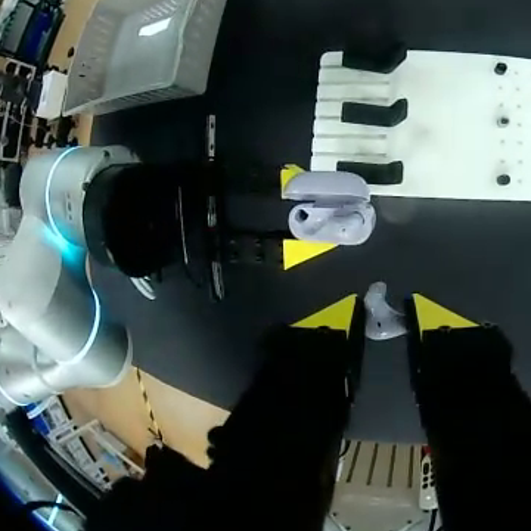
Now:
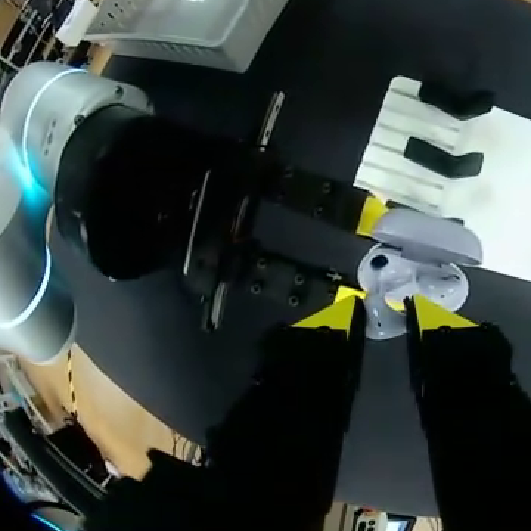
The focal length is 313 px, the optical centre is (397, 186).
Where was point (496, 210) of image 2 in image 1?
[439, 143]
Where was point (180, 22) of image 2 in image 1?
[139, 70]
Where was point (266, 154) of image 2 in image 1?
[215, 162]
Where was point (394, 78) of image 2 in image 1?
[323, 55]
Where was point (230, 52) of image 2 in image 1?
[184, 84]
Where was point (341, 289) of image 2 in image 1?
[286, 242]
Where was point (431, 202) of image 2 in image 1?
[379, 152]
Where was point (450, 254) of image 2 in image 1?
[347, 196]
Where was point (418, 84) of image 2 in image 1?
[340, 55]
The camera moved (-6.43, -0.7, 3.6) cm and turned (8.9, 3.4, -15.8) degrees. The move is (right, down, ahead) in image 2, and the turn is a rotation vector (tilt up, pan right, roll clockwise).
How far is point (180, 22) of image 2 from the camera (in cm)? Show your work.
Same point in image 1: (139, 70)
Lens distortion: too large to triangulate
Depth ≈ 33.2 cm
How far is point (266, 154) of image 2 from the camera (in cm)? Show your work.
Same point in image 1: (215, 162)
Lens distortion: too large to triangulate
Depth ≈ 13.9 cm
